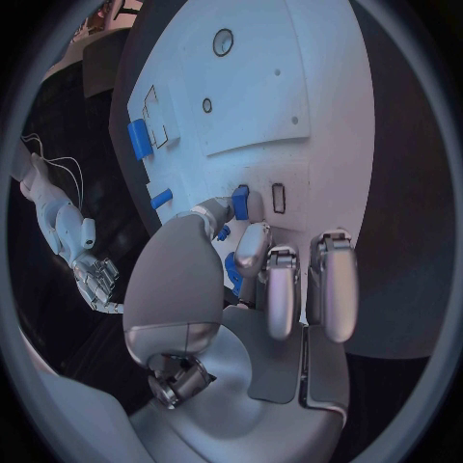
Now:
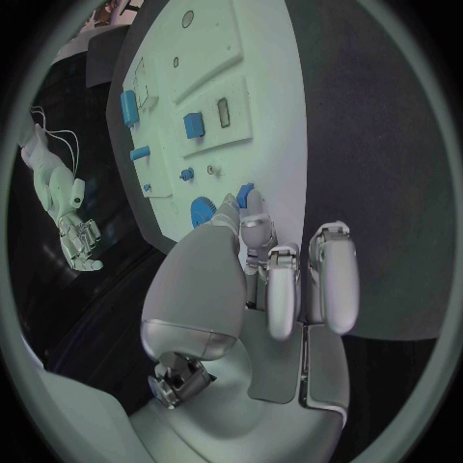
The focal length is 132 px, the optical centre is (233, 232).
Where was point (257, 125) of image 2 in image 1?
[312, 219]
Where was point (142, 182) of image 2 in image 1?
[161, 217]
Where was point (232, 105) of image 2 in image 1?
[291, 195]
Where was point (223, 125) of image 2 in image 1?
[276, 210]
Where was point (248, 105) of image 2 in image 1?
[307, 198]
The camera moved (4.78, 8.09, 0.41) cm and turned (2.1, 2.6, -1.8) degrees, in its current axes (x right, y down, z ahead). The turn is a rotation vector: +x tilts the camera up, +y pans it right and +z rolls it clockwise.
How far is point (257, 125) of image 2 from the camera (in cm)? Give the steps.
In image 1: (312, 219)
Lens distortion: too large to triangulate
Estimated depth ≈ 11.3 cm
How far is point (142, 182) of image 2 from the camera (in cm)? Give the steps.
In image 1: (161, 217)
Lens distortion: too large to triangulate
Estimated depth ≈ 29.1 cm
